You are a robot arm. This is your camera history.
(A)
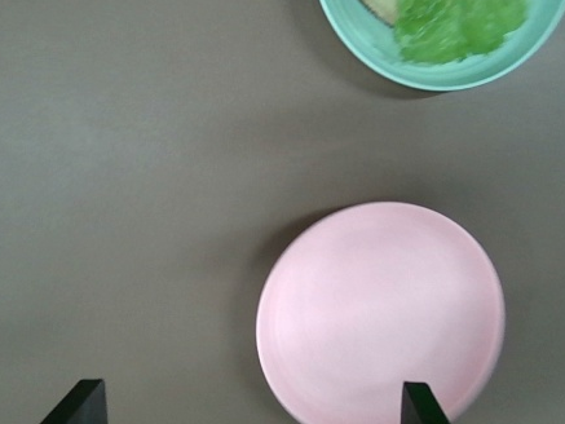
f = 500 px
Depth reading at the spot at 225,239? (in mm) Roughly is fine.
398

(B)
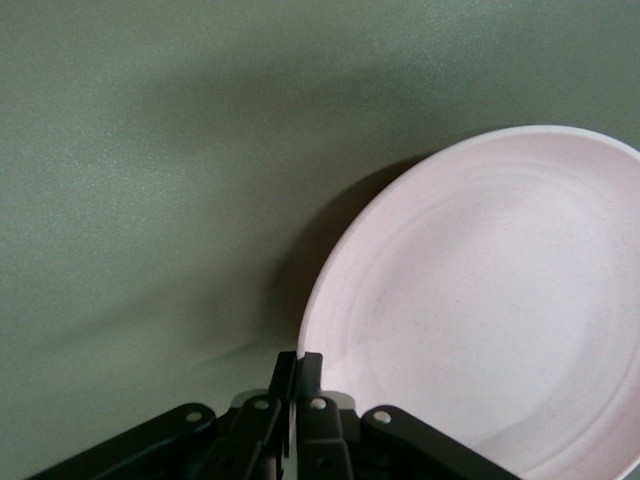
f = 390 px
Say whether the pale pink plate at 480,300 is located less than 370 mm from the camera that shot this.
yes

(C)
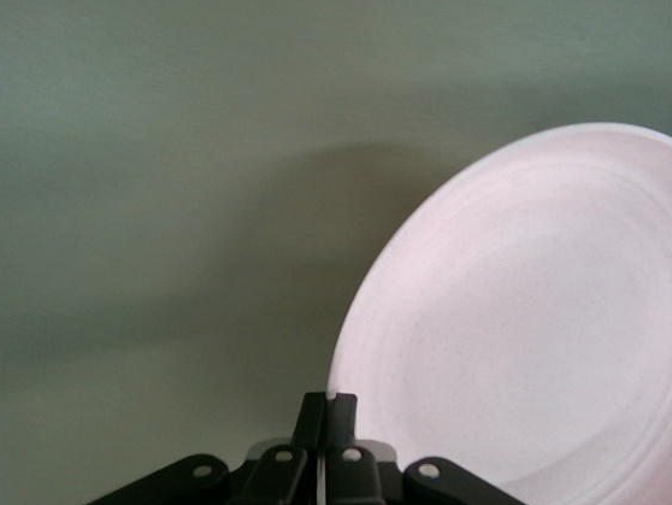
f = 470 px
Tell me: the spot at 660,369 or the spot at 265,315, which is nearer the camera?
spot at 660,369

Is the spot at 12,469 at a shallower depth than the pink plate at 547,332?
no

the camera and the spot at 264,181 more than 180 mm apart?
yes

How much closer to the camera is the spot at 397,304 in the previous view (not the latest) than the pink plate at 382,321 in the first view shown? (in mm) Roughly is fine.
235

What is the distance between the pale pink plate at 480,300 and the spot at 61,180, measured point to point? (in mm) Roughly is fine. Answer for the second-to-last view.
190

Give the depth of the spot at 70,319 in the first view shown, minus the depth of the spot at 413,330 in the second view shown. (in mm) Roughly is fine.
205

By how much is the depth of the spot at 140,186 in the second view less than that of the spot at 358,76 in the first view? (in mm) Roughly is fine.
238

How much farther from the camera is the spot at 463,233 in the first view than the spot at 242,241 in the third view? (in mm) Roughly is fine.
116

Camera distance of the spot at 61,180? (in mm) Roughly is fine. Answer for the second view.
144

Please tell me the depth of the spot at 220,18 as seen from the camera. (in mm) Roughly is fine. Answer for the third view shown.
240

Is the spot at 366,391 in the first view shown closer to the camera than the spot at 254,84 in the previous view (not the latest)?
no

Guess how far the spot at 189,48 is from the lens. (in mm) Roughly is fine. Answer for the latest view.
243

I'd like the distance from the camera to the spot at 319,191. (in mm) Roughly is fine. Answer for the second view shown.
165

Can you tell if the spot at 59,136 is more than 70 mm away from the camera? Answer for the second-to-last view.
yes

